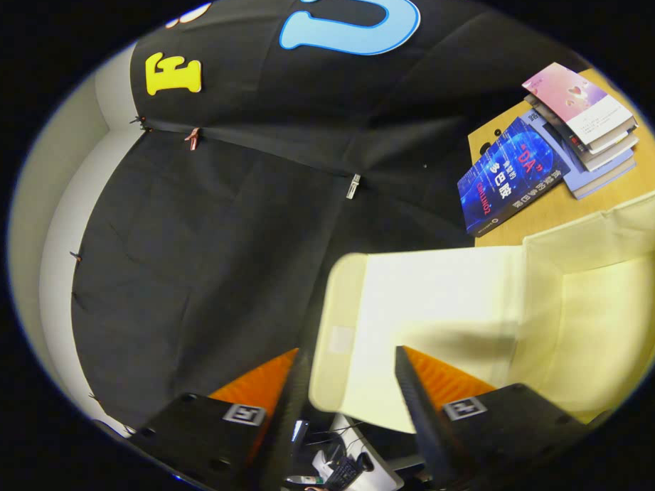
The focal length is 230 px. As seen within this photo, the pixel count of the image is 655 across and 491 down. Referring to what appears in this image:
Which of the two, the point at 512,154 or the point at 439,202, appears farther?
the point at 439,202

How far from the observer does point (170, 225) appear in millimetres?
697

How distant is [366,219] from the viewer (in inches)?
32.19

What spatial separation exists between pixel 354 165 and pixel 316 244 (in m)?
0.366

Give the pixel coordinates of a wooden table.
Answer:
(642, 168)

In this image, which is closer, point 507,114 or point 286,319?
point 507,114

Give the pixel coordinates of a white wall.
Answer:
(52,224)

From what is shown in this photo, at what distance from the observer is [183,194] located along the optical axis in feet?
2.419

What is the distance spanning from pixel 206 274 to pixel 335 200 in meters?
0.526

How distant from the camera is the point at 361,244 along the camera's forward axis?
790mm

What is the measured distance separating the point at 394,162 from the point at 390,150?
6.2 centimetres

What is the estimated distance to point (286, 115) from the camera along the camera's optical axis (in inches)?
26.63

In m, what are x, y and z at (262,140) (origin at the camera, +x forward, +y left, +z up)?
(0.796, 0.259, 0.466)

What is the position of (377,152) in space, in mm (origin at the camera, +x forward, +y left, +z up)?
(745, -166, 377)

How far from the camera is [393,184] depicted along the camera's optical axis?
82.7cm

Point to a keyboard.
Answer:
[345, 473]

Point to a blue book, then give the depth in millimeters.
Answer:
[507, 176], 310 millimeters

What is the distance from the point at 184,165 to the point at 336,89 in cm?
66.0

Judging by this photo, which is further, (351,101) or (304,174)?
(304,174)

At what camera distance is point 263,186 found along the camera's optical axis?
2.605 ft

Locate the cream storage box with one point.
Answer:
[601,304]

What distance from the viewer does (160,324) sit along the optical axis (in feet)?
1.946
